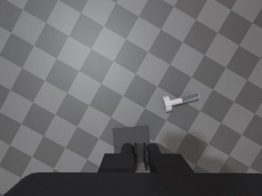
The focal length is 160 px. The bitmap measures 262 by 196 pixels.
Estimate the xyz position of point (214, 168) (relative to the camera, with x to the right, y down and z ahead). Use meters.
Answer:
(0.112, 0.094, 0.216)

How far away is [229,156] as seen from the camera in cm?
21.5

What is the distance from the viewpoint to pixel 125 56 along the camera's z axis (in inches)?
8.10

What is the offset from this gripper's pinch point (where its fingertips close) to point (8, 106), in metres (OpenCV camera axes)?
(-0.167, -0.043, 0.044)

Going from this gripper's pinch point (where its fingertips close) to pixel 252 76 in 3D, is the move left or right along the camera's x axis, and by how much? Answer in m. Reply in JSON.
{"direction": "right", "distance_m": 0.148}

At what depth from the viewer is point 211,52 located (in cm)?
20.6

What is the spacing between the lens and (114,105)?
0.210 m

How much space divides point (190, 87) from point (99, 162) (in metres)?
0.154

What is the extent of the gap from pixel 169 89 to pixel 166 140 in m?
0.067

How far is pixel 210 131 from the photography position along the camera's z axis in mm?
213

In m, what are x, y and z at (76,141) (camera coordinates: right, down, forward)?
(-0.072, 0.057, 0.212)

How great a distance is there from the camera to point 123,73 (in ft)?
0.680

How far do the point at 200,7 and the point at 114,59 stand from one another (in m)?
0.126

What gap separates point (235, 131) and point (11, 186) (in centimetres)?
30.6

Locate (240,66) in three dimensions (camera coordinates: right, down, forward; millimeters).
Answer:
(141, -40, 208)

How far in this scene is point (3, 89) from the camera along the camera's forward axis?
0.679 ft

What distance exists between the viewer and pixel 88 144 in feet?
0.697

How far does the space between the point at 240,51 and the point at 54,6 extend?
0.791 feet

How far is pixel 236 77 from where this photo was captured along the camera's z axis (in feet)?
0.685

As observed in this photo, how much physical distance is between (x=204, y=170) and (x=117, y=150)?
0.390ft

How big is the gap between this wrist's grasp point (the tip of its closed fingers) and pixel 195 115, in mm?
93
